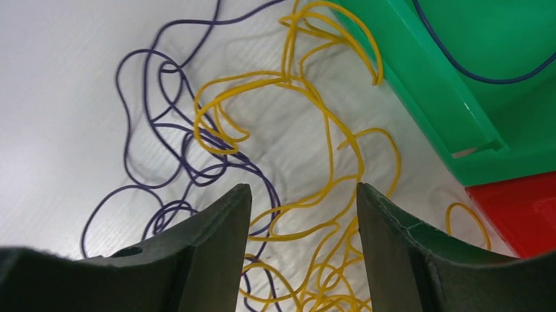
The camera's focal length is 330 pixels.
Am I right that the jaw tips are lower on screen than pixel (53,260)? No
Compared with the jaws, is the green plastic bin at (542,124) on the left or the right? Right
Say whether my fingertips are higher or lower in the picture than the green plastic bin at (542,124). Lower
